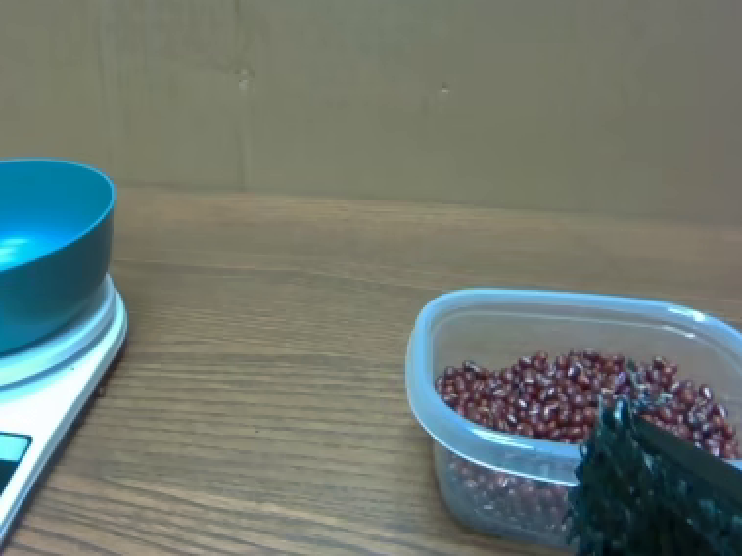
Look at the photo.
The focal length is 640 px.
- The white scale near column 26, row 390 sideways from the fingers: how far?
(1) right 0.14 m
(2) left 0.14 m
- 2
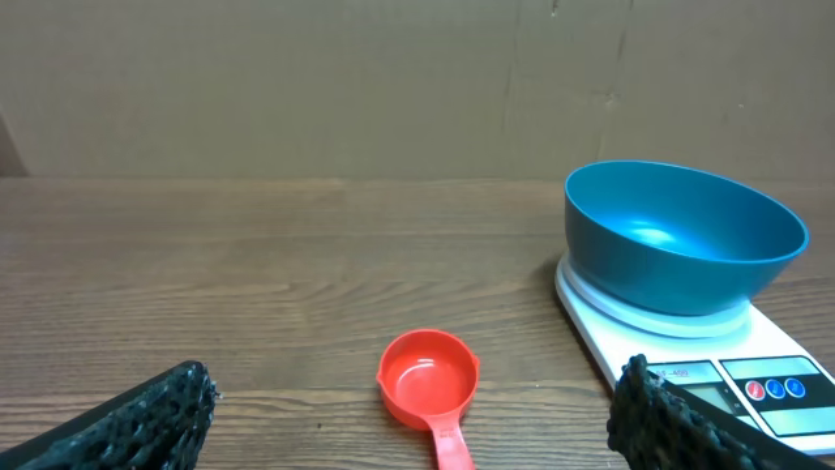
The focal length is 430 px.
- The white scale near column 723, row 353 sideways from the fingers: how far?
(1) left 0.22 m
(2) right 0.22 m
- 2
